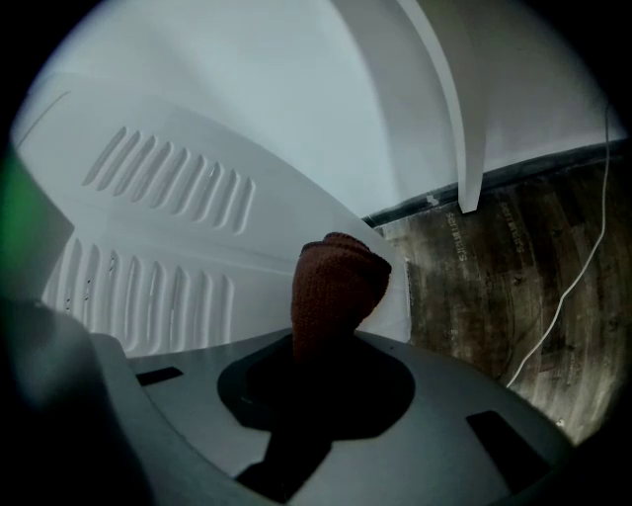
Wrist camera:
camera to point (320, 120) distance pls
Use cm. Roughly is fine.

About 23 cm from the camera.

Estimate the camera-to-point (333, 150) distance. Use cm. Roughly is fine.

I'd estimate 30 cm.

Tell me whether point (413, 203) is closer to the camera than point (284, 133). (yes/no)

No

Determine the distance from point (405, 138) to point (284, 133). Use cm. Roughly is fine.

25 cm or so.

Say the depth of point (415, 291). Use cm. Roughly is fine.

46 cm or so.

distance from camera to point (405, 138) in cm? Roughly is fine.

Looks like 24 cm.

